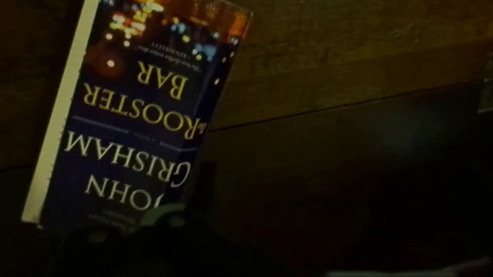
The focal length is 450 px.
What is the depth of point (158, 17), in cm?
28.8
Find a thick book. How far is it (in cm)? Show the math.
Position in the image: (159, 33)
Edges: (60, 85), (206, 131)
Size in the image = √((206 − 60)² + (131 − 85)²) = 153 px
True size ≈ 10.1 cm
Depth = focal length × true size / size in the image = 450 × 10.1 / 153 = 29.7 cm
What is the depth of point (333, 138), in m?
0.391
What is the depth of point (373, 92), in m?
0.388
